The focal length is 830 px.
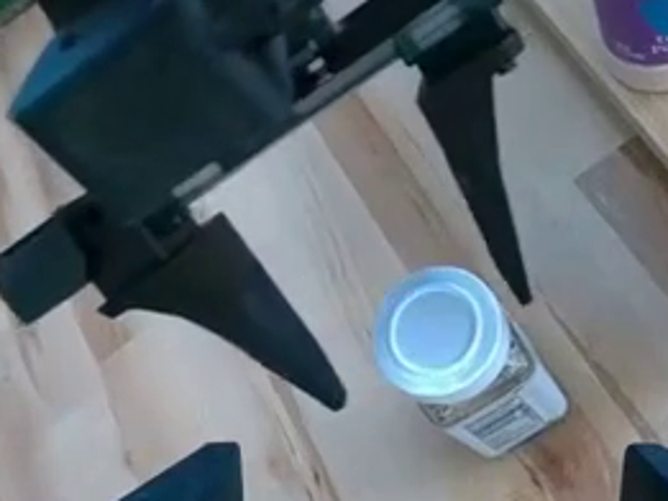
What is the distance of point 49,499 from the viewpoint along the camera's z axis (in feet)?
1.469

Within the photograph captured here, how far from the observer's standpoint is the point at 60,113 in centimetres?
16.4

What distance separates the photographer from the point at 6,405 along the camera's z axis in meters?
0.487

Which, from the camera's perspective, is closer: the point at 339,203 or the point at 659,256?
the point at 659,256

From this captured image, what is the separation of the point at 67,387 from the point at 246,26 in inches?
14.21

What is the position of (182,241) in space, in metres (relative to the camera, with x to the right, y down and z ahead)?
(-0.043, -0.002, 0.238)

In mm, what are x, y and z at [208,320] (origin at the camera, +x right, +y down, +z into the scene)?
(-37, 21, 245)

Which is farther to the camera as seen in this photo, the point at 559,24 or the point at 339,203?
the point at 339,203

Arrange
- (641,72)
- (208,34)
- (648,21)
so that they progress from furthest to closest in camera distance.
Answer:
(641,72), (648,21), (208,34)

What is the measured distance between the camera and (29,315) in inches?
9.33

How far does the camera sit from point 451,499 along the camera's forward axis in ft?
1.158

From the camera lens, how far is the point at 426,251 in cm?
40.6

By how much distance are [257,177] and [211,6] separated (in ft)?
1.025

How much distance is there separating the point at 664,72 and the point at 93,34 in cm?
23.4

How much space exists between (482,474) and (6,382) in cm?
29.7

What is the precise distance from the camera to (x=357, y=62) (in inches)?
8.90

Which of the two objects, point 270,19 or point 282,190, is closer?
point 270,19

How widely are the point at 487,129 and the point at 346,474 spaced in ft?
0.700

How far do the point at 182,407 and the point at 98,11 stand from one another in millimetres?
285

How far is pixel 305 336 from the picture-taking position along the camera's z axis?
0.846 feet

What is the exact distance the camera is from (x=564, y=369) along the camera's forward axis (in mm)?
354

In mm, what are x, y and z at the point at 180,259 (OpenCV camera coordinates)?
(-42, 3, 233)

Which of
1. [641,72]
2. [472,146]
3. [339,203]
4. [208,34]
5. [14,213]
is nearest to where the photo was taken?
[208,34]
